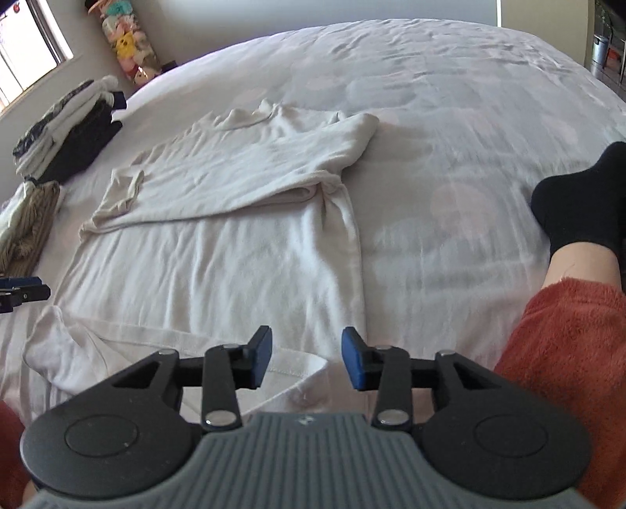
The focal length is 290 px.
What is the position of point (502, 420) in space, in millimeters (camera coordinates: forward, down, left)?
(48, 35, -43)

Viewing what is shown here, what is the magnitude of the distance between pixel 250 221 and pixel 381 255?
141 millimetres

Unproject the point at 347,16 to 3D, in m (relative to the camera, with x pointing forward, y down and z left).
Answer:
(1.329, -1.541, -0.242)

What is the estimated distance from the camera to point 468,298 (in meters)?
0.213

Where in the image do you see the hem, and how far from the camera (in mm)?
[297, 368], 206 mm

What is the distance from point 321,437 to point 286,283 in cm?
20.0

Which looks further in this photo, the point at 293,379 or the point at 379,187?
the point at 379,187

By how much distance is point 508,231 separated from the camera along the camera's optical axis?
0.777ft

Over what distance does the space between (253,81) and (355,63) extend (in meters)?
0.232

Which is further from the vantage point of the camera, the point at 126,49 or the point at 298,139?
the point at 126,49

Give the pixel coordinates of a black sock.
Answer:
[579, 204]

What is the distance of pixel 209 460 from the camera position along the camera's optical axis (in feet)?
0.139

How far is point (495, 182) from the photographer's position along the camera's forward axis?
0.270 metres

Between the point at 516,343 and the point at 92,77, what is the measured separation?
2.479 metres

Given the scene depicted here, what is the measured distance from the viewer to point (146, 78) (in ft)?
5.380

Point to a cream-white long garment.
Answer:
(219,251)

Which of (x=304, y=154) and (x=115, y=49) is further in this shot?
(x=115, y=49)

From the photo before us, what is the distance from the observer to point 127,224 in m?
0.364

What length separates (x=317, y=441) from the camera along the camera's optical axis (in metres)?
0.049

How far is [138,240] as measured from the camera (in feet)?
1.111
